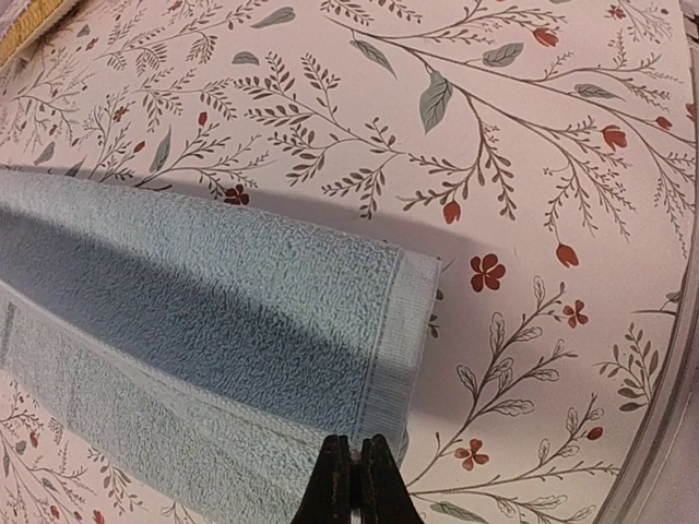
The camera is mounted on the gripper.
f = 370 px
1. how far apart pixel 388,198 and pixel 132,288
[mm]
139 millimetres
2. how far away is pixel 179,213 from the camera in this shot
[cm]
17.3 centimetres
